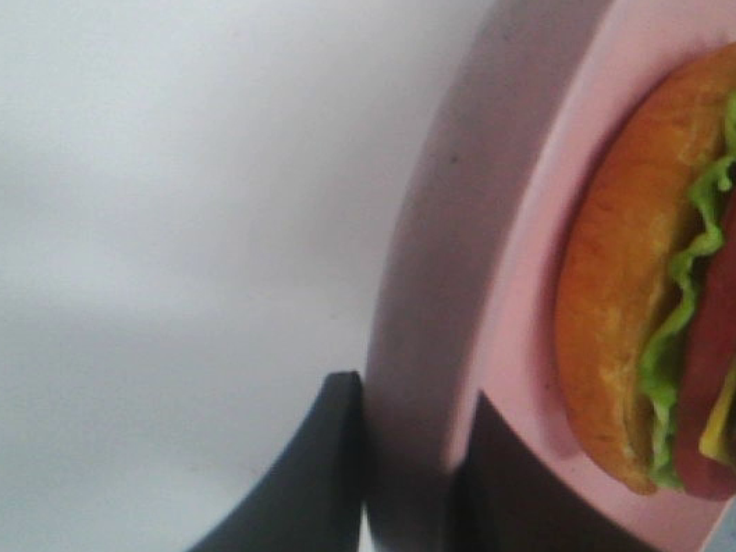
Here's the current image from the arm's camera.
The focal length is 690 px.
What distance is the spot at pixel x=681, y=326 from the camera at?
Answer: Approximately 13.5 centimetres
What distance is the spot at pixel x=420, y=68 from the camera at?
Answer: Approximately 21.0 centimetres
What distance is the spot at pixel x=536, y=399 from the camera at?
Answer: Approximately 16.2 centimetres
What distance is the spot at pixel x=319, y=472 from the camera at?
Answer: Approximately 8.6 centimetres
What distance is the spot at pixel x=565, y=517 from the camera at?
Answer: Approximately 7.5 centimetres
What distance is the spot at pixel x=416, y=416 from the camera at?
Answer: Approximately 8.9 centimetres
